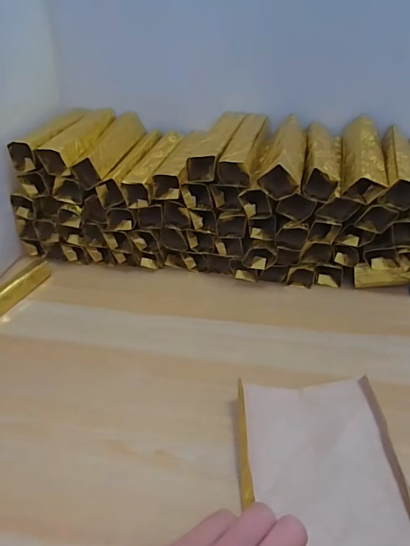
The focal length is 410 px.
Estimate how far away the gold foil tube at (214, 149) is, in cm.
44.1
